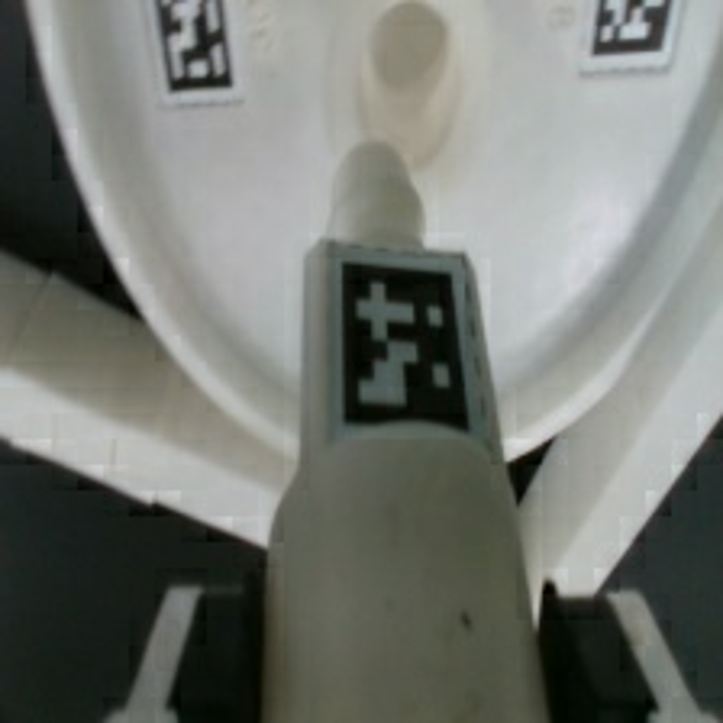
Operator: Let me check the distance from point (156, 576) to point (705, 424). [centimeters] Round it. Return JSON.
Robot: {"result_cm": 24}
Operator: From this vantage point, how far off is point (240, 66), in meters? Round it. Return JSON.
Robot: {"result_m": 0.15}
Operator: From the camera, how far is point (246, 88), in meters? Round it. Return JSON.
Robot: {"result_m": 0.15}
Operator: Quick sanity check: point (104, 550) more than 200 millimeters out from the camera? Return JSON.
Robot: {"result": true}
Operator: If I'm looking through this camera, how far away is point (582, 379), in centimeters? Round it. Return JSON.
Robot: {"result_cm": 18}
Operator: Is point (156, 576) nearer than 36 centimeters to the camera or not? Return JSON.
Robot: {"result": true}
